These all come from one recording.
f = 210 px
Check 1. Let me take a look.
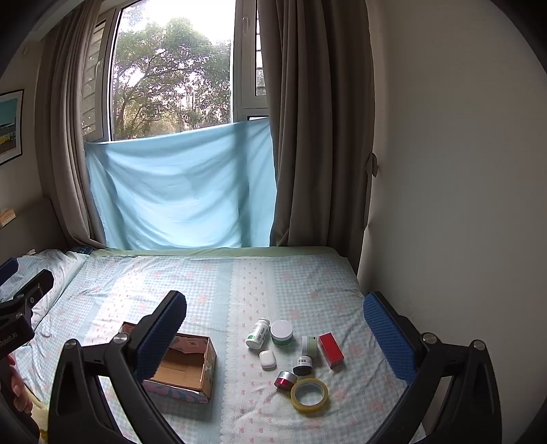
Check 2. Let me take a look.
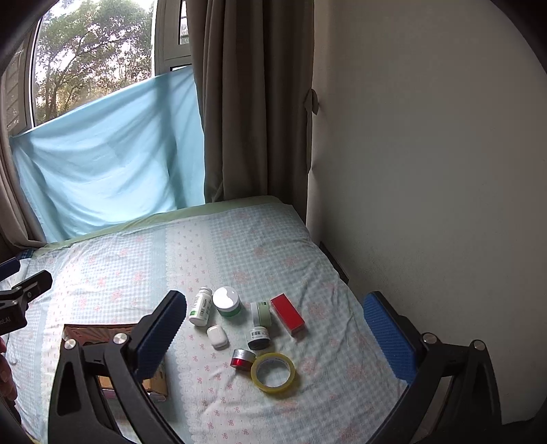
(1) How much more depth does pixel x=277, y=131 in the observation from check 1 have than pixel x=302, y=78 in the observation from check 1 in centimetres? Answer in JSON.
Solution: {"result_cm": 18.5}
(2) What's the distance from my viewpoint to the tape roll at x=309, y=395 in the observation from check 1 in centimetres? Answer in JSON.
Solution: {"result_cm": 43.2}
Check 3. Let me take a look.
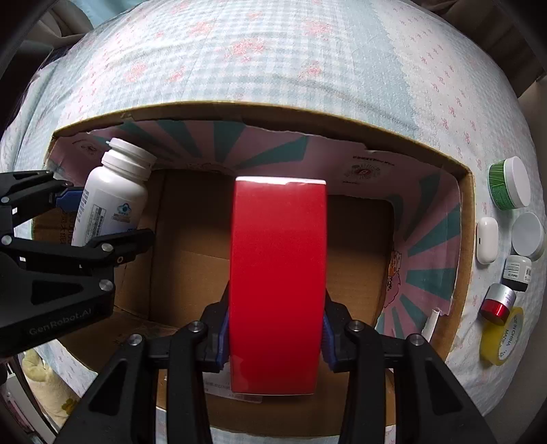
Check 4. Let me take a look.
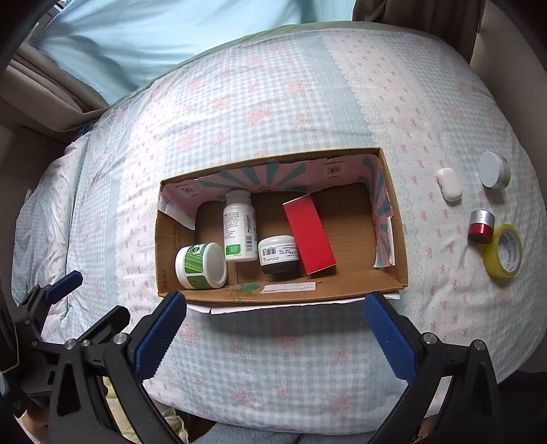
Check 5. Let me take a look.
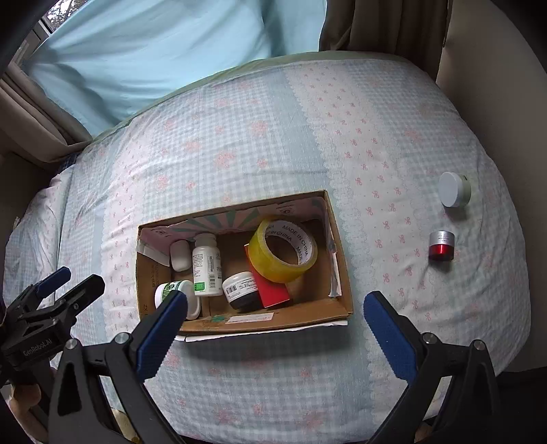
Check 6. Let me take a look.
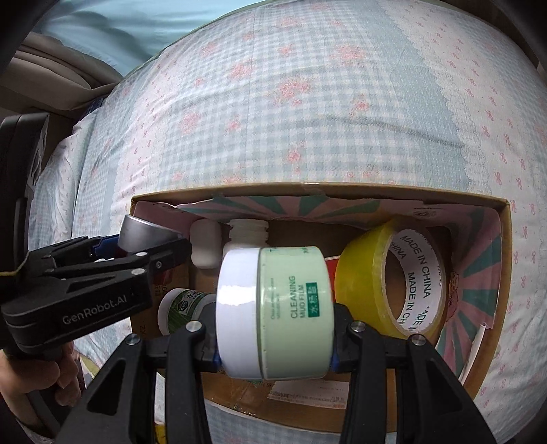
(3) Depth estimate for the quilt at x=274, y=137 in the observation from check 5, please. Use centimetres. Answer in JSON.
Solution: {"result_cm": 41.9}
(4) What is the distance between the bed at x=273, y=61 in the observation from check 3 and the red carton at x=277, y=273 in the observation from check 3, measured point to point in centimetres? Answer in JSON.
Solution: {"result_cm": 22.7}
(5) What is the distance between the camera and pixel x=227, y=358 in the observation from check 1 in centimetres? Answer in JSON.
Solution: {"result_cm": 54.5}
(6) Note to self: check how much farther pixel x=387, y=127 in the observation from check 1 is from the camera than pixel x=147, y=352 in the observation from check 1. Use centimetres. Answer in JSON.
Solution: {"result_cm": 66.3}
